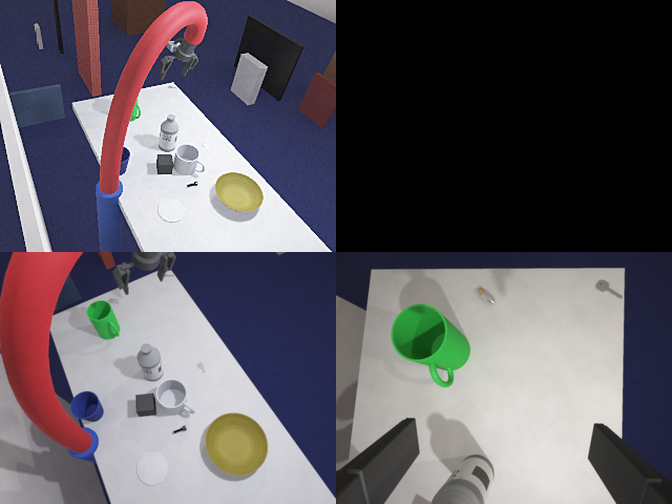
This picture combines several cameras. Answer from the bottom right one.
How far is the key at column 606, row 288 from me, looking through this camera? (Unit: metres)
approximately 0.329 m
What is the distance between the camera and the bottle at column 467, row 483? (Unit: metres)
approximately 0.234 m
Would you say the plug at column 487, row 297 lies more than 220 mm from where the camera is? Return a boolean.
true
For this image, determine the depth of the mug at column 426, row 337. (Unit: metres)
approximately 0.325 m
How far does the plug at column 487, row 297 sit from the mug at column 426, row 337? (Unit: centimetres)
approximately 14.0 cm
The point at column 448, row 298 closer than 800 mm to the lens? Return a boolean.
true
